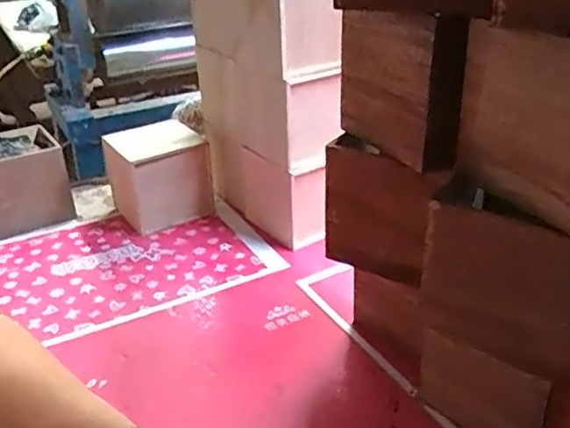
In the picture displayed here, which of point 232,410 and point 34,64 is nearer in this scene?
point 232,410

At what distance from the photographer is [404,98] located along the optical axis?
1.572 ft

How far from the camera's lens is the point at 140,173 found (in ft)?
2.81

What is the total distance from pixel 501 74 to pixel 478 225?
11.0 cm

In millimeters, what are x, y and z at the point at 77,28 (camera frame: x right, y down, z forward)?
(-369, -330, 1060)

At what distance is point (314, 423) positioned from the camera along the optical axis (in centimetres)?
58.3

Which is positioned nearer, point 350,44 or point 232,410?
point 350,44

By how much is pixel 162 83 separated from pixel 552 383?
0.97 meters

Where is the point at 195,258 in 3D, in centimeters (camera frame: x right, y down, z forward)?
(-12.7, 6.3, 84.1)

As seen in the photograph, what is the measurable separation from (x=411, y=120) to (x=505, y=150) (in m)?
0.09

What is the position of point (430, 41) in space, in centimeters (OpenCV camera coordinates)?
(10.3, -12.2, 42.2)

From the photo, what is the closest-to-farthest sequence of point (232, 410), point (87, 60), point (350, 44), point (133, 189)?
1. point (350, 44)
2. point (232, 410)
3. point (133, 189)
4. point (87, 60)

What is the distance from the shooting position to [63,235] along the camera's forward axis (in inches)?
35.48

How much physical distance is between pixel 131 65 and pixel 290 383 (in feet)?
2.87

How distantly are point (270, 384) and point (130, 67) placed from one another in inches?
34.07

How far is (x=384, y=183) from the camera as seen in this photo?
0.53 metres

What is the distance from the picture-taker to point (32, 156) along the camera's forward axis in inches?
36.10

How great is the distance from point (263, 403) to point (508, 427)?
234 millimetres

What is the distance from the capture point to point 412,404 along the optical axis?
60.2 cm

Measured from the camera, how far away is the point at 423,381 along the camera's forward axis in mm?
586

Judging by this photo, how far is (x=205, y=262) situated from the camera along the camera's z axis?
83.0 centimetres

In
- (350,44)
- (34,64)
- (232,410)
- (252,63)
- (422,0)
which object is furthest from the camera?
(34,64)
